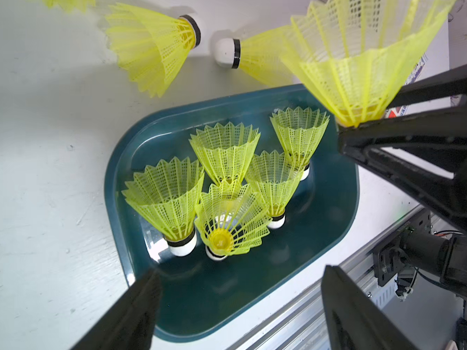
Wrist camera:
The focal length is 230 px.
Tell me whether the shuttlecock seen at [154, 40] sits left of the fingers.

Yes.

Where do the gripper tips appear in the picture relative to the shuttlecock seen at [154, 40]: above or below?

Below.

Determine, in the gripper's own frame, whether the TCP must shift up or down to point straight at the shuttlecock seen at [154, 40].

up

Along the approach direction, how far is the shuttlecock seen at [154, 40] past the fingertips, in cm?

11.1

